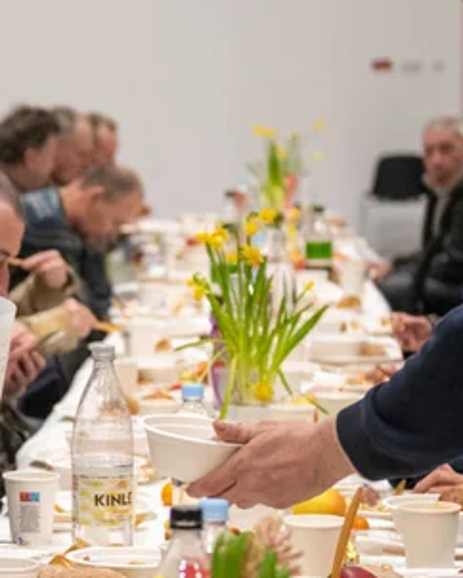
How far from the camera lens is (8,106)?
10.6m

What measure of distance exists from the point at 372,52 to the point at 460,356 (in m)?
9.11

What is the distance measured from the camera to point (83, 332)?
5.24 metres

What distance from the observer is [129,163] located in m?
10.7

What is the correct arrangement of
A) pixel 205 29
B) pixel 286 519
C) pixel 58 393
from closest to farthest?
1. pixel 286 519
2. pixel 58 393
3. pixel 205 29

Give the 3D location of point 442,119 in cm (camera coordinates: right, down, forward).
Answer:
(107, -85, 894)

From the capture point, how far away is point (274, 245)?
5397 millimetres

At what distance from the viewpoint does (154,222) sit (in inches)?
376

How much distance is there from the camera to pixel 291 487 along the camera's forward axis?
6.80 ft

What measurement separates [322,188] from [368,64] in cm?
80

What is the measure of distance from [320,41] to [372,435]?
901 centimetres

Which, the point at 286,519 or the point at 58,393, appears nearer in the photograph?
the point at 286,519

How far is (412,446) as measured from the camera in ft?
6.10

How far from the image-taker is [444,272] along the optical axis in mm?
7847

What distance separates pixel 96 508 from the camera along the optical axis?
8.03ft

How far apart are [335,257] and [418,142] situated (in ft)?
14.5

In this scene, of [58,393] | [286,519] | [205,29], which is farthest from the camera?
[205,29]

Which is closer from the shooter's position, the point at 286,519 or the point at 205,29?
the point at 286,519

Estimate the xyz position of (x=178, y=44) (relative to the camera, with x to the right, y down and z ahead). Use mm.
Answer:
(-319, -1470, 10693)

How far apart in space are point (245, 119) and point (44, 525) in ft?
27.5

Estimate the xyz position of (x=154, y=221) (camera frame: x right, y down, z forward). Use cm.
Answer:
(-45, -39, 1012)

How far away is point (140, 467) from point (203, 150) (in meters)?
7.76
